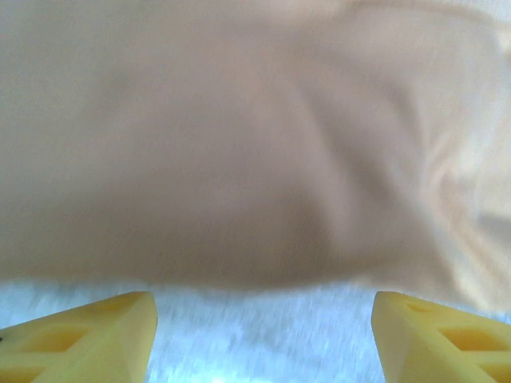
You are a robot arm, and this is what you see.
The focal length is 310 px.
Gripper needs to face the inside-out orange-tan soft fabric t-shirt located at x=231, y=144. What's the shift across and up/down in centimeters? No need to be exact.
1 left and 4 up
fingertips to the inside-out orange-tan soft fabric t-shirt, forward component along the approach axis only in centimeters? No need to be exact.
4
